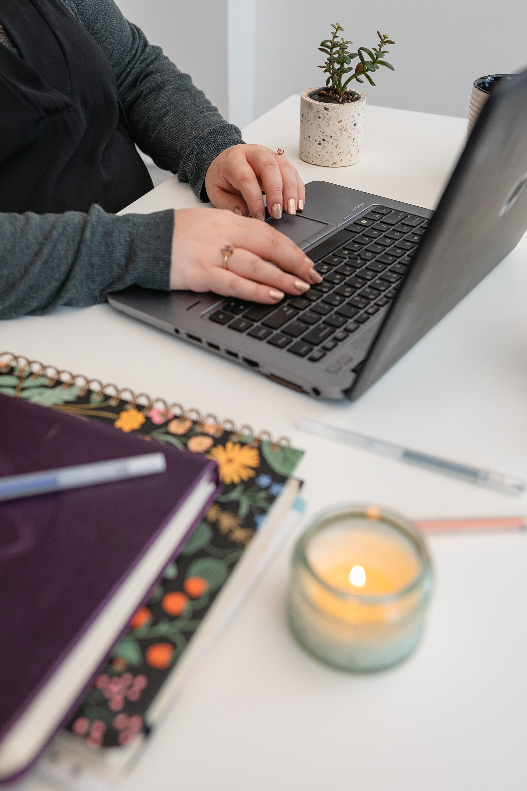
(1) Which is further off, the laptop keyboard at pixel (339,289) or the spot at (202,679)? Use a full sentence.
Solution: Of the pair the laptop keyboard at pixel (339,289) and the spot at (202,679), the one farther out is the laptop keyboard at pixel (339,289).
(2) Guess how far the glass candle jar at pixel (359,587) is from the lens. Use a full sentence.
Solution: The distance from the camera to the glass candle jar at pixel (359,587) is 0.508 m.
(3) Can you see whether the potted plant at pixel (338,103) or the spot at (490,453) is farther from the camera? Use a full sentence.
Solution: Out of the potted plant at pixel (338,103) and the spot at (490,453), the one further from the camera is the potted plant at pixel (338,103).
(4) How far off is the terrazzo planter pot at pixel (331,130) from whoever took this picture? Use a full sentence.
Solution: In this image, the depth of the terrazzo planter pot at pixel (331,130) is roughly 0.962 m.
